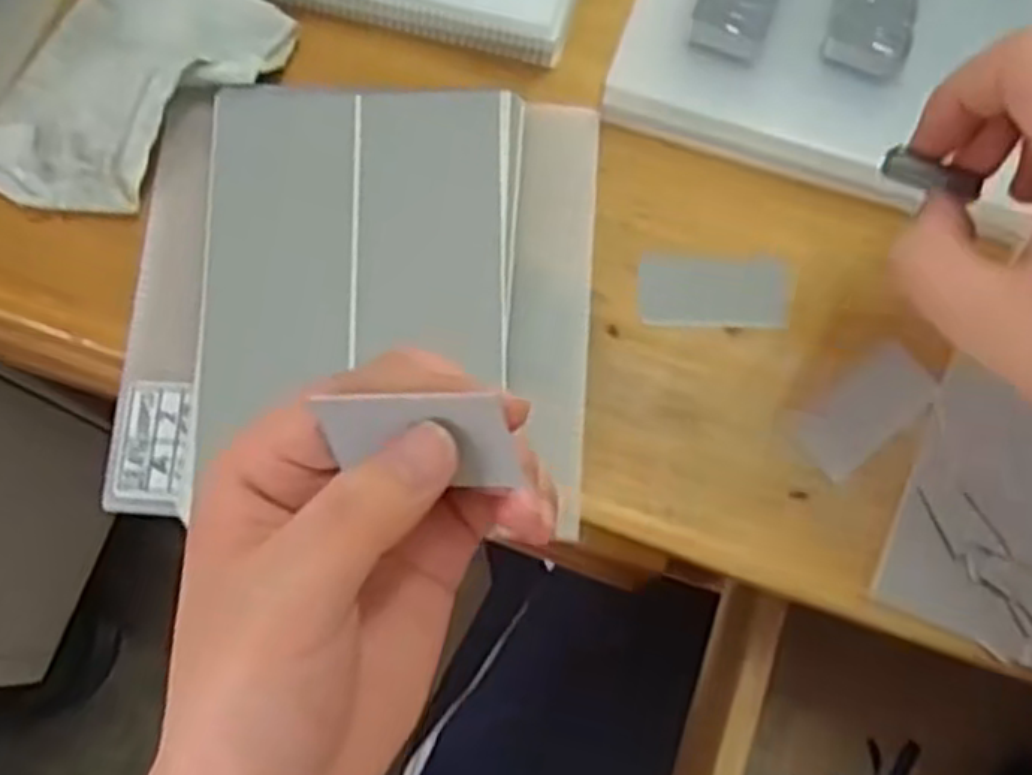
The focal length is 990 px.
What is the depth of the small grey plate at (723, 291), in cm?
34.5
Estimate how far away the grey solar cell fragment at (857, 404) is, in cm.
33.3
